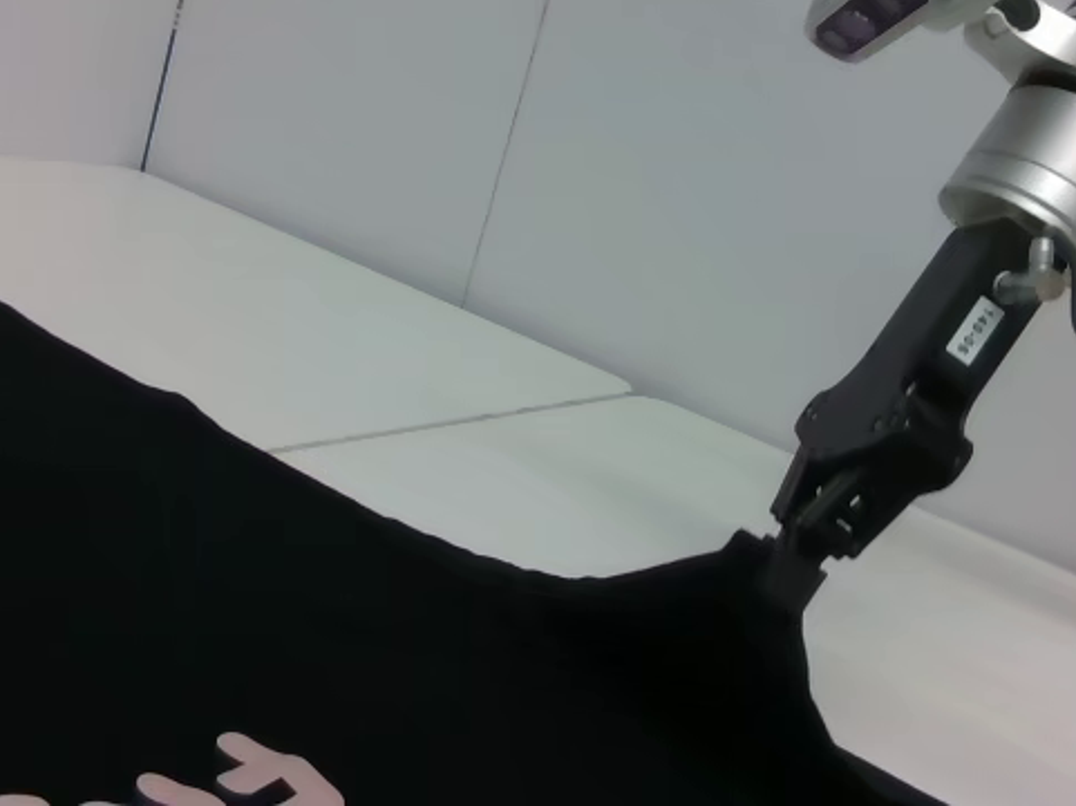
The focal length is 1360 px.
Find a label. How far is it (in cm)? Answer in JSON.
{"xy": [983, 319], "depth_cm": 52.9}
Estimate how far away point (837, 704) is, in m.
0.577
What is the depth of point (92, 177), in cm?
118.2
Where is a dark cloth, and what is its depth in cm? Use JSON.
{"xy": [54, 583], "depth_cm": 48.4}
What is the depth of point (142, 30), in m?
1.228
